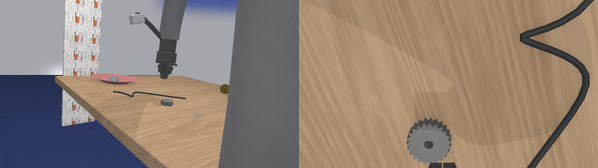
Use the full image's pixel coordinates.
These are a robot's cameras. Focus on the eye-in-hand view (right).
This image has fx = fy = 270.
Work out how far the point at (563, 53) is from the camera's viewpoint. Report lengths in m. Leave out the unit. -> 0.231
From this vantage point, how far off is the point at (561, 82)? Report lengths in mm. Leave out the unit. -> 244
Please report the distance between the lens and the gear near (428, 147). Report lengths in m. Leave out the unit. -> 0.249
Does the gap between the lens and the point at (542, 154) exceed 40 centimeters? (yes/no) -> no
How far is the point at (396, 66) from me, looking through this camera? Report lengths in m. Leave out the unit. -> 0.242
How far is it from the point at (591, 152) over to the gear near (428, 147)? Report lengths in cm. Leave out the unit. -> 15.8
